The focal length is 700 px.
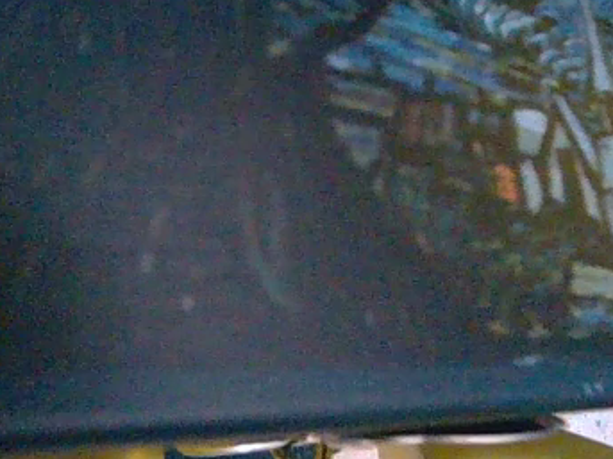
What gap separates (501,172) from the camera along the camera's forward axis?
4.7cm

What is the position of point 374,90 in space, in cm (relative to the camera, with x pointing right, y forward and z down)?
(0.4, 4.2, -0.9)

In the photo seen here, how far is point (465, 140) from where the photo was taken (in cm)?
4.6

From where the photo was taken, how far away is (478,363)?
43mm

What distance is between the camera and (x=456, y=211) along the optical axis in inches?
1.75

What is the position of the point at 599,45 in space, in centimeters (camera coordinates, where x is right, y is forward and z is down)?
(2.4, 5.8, -1.5)

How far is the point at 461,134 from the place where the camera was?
46 millimetres

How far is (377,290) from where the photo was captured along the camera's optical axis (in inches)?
1.56

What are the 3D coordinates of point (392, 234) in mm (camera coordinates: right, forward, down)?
(5, 41, 0)

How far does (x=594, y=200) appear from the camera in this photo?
53mm

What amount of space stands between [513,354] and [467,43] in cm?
2.1

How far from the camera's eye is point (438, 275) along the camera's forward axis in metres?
0.04

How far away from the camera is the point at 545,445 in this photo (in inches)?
2.96

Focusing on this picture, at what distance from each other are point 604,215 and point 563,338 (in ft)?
0.04
